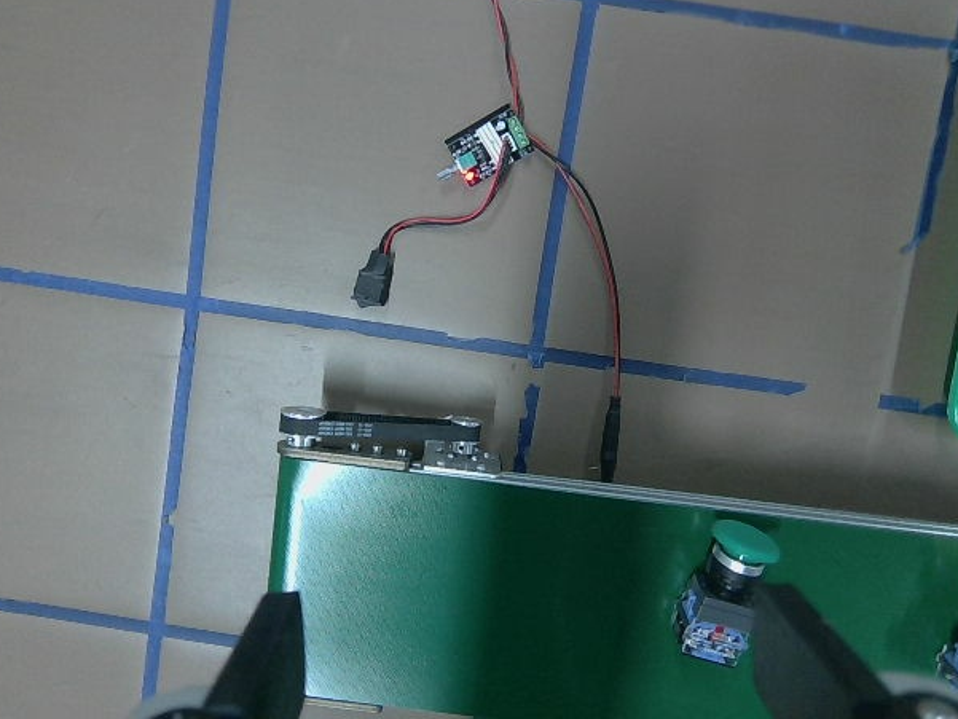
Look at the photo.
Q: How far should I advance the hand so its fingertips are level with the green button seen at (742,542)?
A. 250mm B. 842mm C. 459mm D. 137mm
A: A
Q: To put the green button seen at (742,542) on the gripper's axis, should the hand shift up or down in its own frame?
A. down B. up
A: A
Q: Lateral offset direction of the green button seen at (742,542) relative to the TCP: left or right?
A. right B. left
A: A
